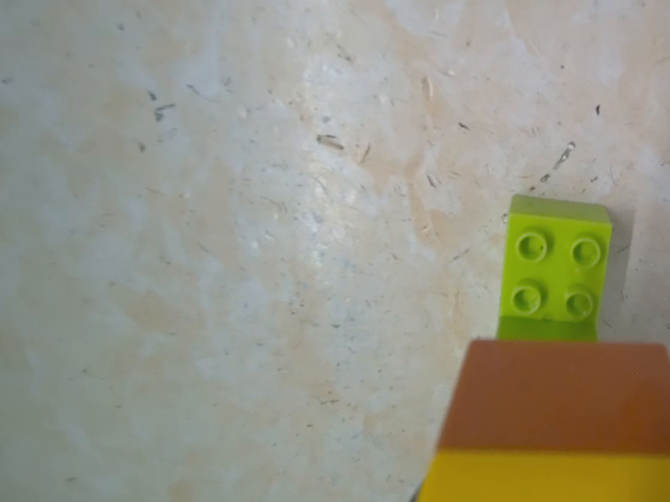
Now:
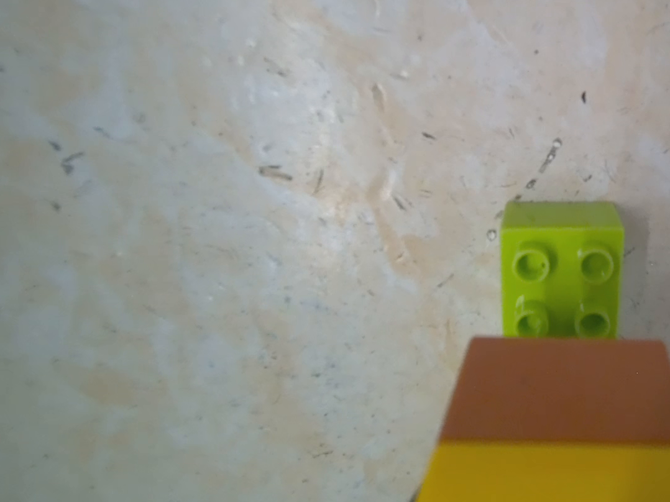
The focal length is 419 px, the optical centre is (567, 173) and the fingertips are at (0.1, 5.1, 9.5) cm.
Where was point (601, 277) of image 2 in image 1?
[589, 263]
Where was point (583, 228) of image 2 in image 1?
[579, 221]
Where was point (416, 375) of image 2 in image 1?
[424, 337]
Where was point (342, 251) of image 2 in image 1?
[376, 217]
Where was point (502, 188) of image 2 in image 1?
[520, 179]
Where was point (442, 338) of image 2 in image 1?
[451, 306]
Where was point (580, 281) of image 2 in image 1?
[571, 265]
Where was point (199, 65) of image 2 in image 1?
[283, 44]
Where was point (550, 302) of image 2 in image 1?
[544, 281]
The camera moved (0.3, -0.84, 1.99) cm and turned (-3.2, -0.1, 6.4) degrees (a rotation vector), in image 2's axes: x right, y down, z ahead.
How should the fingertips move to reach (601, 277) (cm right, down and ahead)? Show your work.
In image 1: (589, 263)
Lens distortion: small
Corrected for the turn = (589, 263) rotated by (3.2, 0.1, -6.4) degrees = (598, 236)
Shift in y = 236 - 277 = -41 px
Pixels from centre = 236 - 173 = 63 px
Depth = (focal length * move down - pixels from centre * move ahead) / shift = (419 * (-0.84) - 63 * 1.99) / (-41) = (-351.96 - 125.37) / (-41) = -477.33 / (-41) = 11.6 cm
Right of the camera ≈ 0.9 cm
Down from the camera ≈ 2.7 cm
Offset = (right, down, depth) - fingertips = (0.9, 2.7, 11.6) - (0.1, 5.1, 9.5) = (0.8, -2.4, 2.1) cm
Would the fingertips close on that exact spot? no
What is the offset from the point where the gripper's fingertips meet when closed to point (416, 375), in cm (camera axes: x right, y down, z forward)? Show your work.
In image 1: (424, 337)
Lens distortion: small
Corrected for the turn = (424, 337) rotated by (3.2, 0.1, -6.4) degrees = (445, 325)
Shift in y = 325 - 375 = -50 px
Pixels from centre = 325 - 173 = 152 px
Depth = (focal length * move down - pixels from centre * move ahead) / shift = (419 * (-0.84) - 152 * 1.99) / (-50) = (-351.96 - 302.48) / (-50) = -654.44 / (-50) = 13.1 cm
Right of the camera ≈ -4.7 cm
Down from the camera ≈ 5.9 cm
Offset = (right, down, depth) - fingertips = (-4.7, 5.9, 13.1) - (0.1, 5.1, 9.5) = (-4.8, 0.8, 3.6) cm
Would the fingertips close on that exact spot? no
